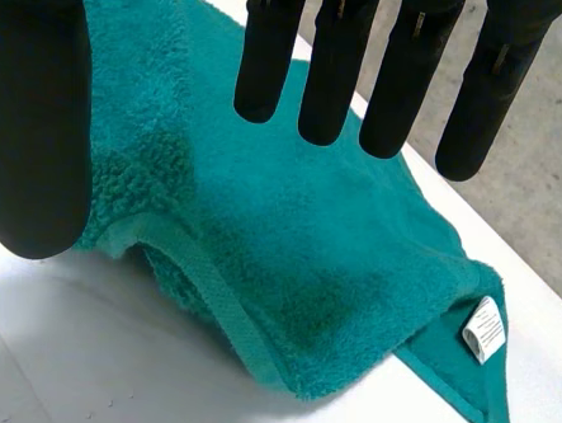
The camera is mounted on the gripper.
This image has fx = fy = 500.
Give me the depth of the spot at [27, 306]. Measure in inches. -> 5.5 inches
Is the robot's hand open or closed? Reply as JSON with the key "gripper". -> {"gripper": "open"}
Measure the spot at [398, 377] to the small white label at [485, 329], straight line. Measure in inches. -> 3.6 inches
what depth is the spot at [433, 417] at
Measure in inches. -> 8.5 inches
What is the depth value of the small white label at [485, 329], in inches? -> 11.1 inches
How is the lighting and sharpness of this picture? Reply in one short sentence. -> The scene is brightly lit and mostly clear, with slightly soft detail.
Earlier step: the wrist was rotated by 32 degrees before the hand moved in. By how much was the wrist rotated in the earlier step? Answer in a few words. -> 32 degrees
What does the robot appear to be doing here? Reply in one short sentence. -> It seems to be handling or folding a piece of cloth.
